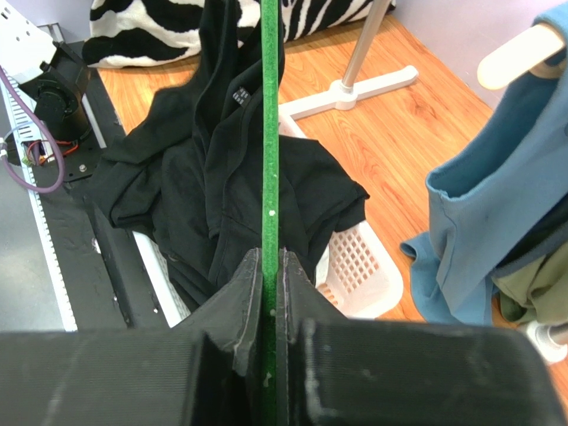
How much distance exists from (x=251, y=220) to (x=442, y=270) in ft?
0.846

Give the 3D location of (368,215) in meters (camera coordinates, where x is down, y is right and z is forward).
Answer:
(0.004, 0.137, 0.631)

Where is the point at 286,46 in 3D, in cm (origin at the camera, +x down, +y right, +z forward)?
(-36.6, 0.4, 83.5)

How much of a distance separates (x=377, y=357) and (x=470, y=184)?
0.378 meters

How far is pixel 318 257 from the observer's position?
482 millimetres

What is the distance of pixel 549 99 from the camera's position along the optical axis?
27.6 cm

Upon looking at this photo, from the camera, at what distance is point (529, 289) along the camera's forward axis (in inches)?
18.00

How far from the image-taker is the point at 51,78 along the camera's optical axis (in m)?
0.487

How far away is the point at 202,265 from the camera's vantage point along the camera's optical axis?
421 mm

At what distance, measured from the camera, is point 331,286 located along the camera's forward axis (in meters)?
0.555

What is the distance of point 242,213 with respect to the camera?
423mm

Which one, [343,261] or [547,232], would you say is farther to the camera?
[343,261]

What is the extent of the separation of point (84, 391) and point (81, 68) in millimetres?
618

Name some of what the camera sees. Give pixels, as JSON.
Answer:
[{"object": "green bar", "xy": [270, 134]}]

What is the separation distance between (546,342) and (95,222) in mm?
649

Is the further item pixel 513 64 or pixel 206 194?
pixel 206 194

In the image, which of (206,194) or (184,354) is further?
(206,194)

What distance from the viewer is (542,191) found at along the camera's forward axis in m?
0.340
